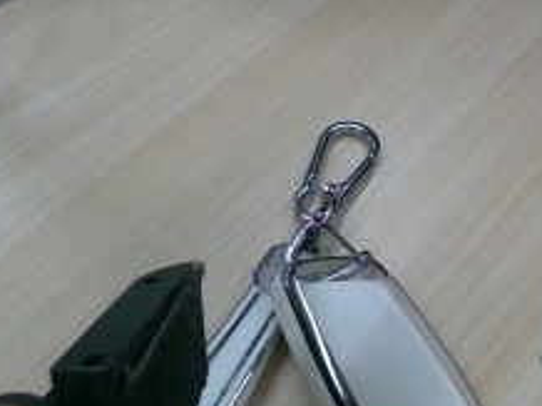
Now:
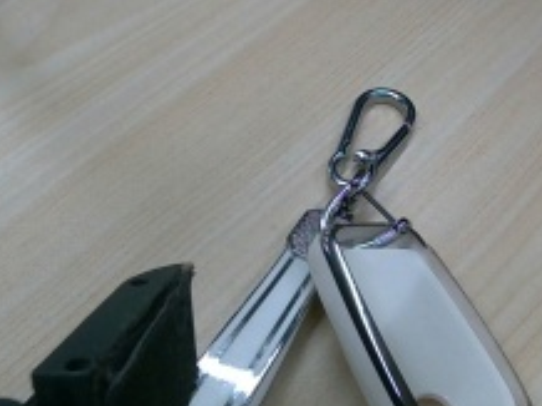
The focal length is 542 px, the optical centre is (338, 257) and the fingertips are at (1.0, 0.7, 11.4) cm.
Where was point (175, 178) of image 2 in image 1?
[147, 217]
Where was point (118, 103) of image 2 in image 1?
[92, 146]
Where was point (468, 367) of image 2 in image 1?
[431, 396]
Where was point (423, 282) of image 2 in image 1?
[387, 313]
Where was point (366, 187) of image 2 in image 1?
[329, 220]
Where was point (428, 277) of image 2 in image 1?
[392, 308]
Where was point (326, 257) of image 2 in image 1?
[287, 294]
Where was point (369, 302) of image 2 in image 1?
[328, 337]
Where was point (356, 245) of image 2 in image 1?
[323, 277]
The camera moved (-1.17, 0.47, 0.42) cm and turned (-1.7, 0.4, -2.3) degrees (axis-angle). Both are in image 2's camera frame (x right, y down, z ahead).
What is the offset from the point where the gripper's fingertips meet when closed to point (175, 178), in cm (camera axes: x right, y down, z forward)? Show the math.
Match in image 1: (147, 217)
Lens distortion: small
Corrected for the turn = (147, 217) rotated by (1.7, -0.4, 2.3) degrees = (144, 193)
Parallax in x = 144 - 175 = -31 px
Pixels from centre = 144 - 338 = -194 px
Depth = (focal length · move right - pixels from centre · move ahead) / parallax = (542 · (-1.17) - (-194) · 0.42) / (-31) = (-634.14 - (-81.48)) / (-31) = -552.66 / (-31) = 17.8 cm
Right of the camera = (x - centre x) · depth / focal length = (175 - 338) · 17.8 / 542 = -5.4 cm
Down from the camera = (y - centre y) · depth / focal length = (178 - 257) · 17.8 / 542 = -2.6 cm
From the fingertips = (right, down, depth) - fingertips = (-5.4, -2.6, 17.8) - (1.0, 0.7, 11.4) = (-6.4, -3.3, 6.4) cm
Is that point where the fingertips would close? no
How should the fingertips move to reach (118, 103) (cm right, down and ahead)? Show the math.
Match in image 1: (92, 146)
Lens distortion: small
Corrected for the turn = (92, 146) rotated by (1.7, -0.4, 2.3) degrees = (91, 119)
Parallax in x = 91 - 118 = -27 px
Pixels from centre = 91 - 338 = -247 px
Depth = (focal length · move right - pixels from centre · move ahead) / parallax = (542 · (-1.17) - (-247) · 0.42) / (-27) = (-634.14 - (-103.74)) / (-27) = -530.4 / (-27) = 19.6 cm
Right of the camera = (x - centre x) · depth / focal length = (118 - 338) · 19.6 / 542 = -8.0 cm
Down from the camera = (y - centre y) · depth / focal length = (103 - 257) · 19.6 / 542 = -5.6 cm
From the fingertips = (right, down, depth) - fingertips = (-8.0, -5.6, 19.6) - (1.0, 0.7, 11.4) = (-9.0, -6.3, 8.2) cm
Is that point where the fingertips would close? no
